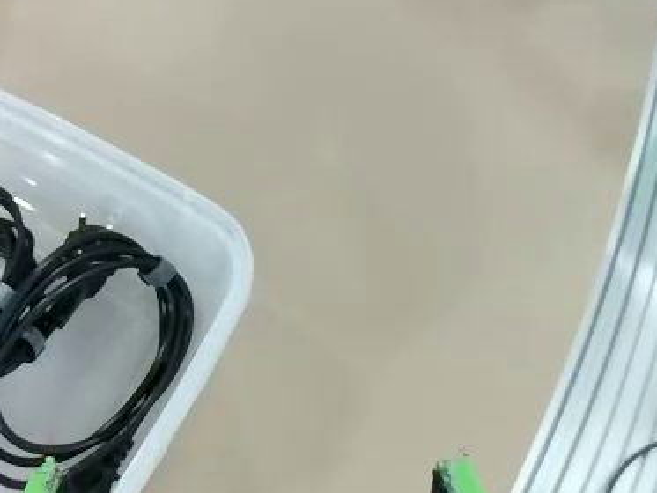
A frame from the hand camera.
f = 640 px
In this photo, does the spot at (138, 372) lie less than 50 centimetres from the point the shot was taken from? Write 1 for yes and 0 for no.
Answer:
1
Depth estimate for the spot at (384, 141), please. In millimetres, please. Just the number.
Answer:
505
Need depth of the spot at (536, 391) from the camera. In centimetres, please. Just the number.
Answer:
44.7
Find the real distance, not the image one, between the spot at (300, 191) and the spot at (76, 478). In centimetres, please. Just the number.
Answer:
25.7
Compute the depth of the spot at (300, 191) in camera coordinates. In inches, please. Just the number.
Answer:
18.6
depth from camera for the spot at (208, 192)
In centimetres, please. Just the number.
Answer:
45.8
